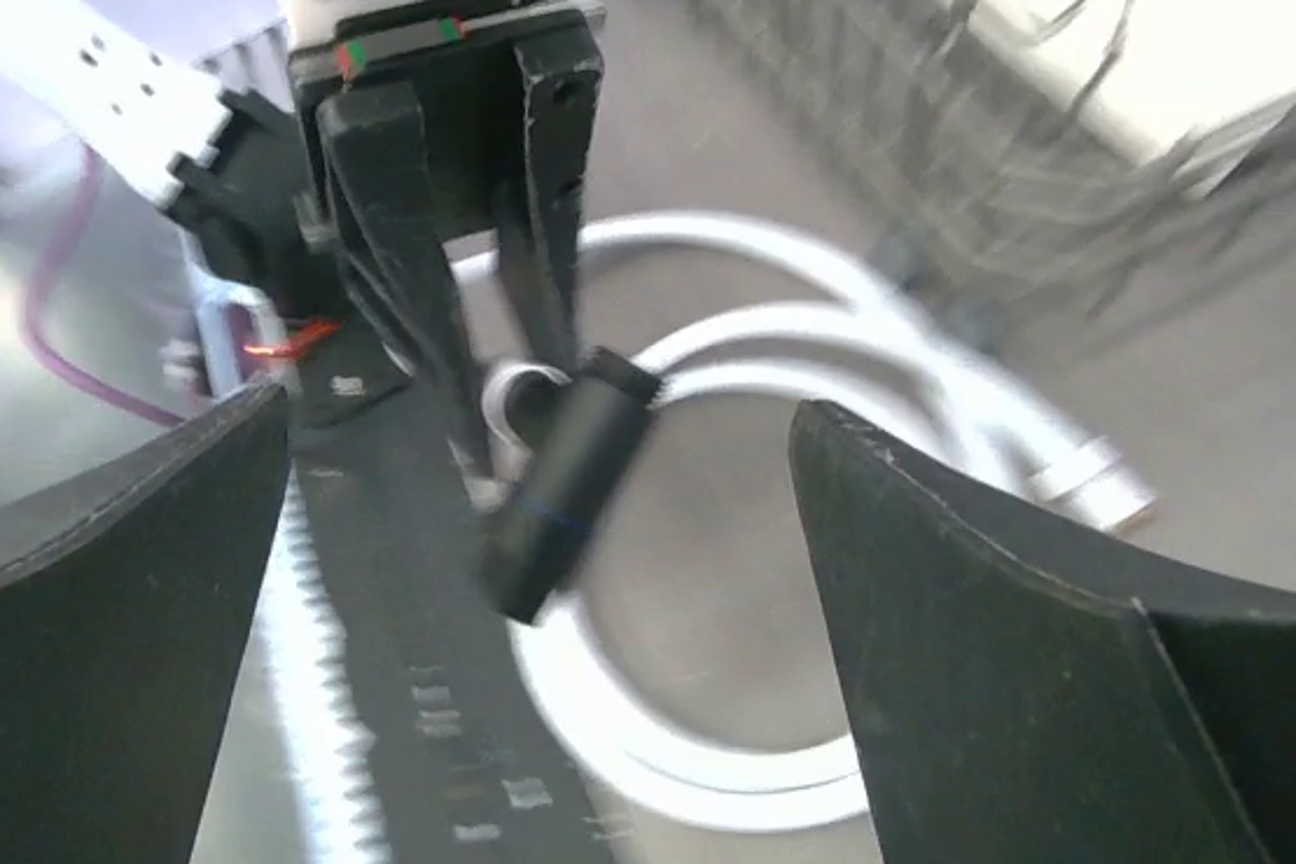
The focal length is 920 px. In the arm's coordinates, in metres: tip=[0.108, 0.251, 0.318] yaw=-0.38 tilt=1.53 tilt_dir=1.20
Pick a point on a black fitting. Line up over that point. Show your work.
Black fitting: at (540, 531)
Spot straight below the gripper: (670, 776)
Gap right in the image ≈ -0.010 m
Gap up in the image ≈ 0.007 m
Image right, in the arm's axes = (cos(yaw), sin(yaw)) = (cos(-0.38), sin(-0.38)) = (0.929, -0.371)
Image up, in the arm's axes = (-sin(yaw), cos(yaw)) = (0.371, 0.929)
Move = gap right * image right + gap up * image up = -0.010 * (0.929, -0.371) + 0.007 * (0.371, 0.929) = (-0.007, 0.010) m
Target = tip + move = (0.108, 0.251) + (-0.007, 0.010) = (0.101, 0.261) m
Distance to move = sqrt((-0.007)^2 + 0.010^2) = 0.012 m
Lined up to begin with (within 0.02 m)? 0.012 < 0.02, so yes
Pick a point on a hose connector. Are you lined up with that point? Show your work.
Hose connector: at (1091, 484)
Spot straight below the gripper: (670, 776)
Gap right in the image ≈ 0.191 m
Gap up in the image ≈ 0.103 m
Image right, in the arm's axes = (cos(yaw), sin(yaw)) = (cos(-0.38), sin(-0.38)) = (0.929, -0.371)
Image up, in the arm's axes = (-sin(yaw), cos(yaw)) = (0.371, 0.929)
Move = gap right * image right + gap up * image up = 0.191 * (0.929, -0.371) + 0.103 * (0.371, 0.929) = (0.216, 0.025) m
Target = tip + move = (0.108, 0.251) + (0.216, 0.025) = (0.324, 0.276) m
Distance to move = sqrt(0.216^2 + 0.025^2) = 0.217 m
Lined up (within 0.02 m)? 0.217 >= 0.02, so no
